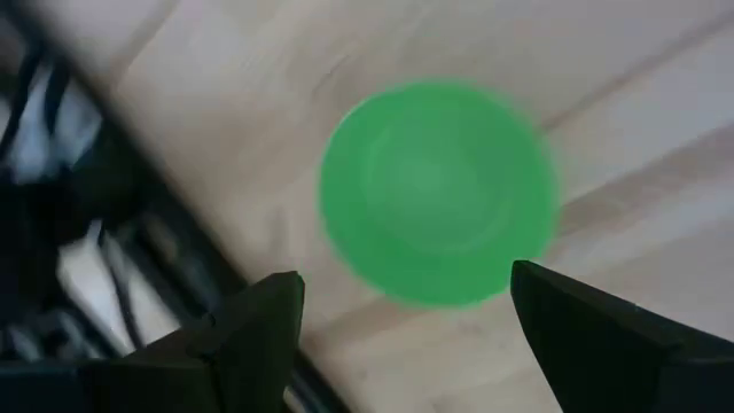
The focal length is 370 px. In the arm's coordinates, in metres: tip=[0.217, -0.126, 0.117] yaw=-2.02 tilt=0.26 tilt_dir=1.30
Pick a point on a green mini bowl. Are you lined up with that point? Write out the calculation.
Green mini bowl: pixel (436, 188)
Where the gripper would land: (441, 159)
Gap right in the image ≈ -0.002 m
Gap up in the image ≈ -0.020 m
Image right, in the arm's axes = (cos(yaw), sin(yaw)) = (cos(-2.02), sin(-2.02)) = (-0.434, -0.901)
Image up, in the arm's axes = (-sin(yaw), cos(yaw)) = (0.901, -0.434)
Move = gap right × image right + gap up × image up = -0.002 × (-0.434, -0.901) + (-0.020) × (0.901, -0.434) = (-0.017, 0.010) m
New position = tip + move = (0.217, -0.126) + (-0.017, 0.010) = (0.200, -0.116) m
Length of the move = √((-0.017)² + 0.010²) = 0.01972 m
Lined up (within 0.02 m)? 0.01972 < 0.02, so yes
